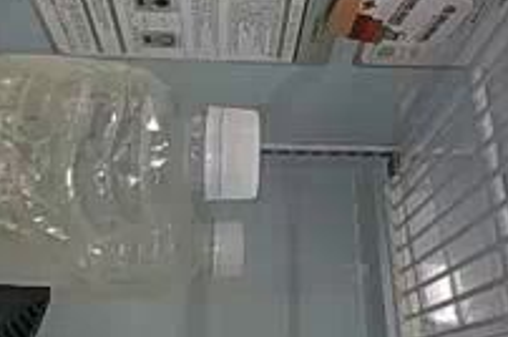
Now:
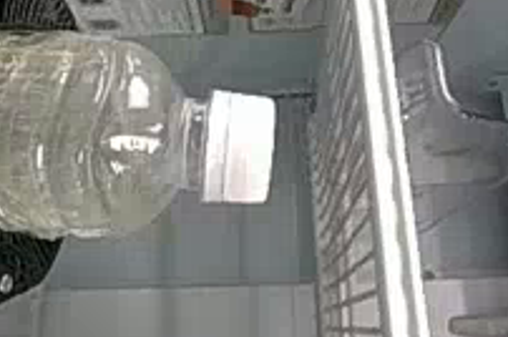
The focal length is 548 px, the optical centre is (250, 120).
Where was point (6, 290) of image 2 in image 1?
on the gripper
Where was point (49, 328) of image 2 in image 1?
out of view
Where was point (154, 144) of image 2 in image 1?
moved
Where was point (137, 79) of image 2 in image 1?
moved
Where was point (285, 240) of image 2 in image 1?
out of view
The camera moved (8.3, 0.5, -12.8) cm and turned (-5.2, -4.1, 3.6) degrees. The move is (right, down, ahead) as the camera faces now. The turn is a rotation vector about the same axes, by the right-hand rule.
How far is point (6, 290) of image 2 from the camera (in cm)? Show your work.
In image 1: it moves with the camera, so can't triangulate
Depth by eye ~ 14.4 cm
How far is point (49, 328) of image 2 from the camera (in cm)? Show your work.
In image 1: out of view, so can't triangulate
Depth by eye ~ 51.6 cm
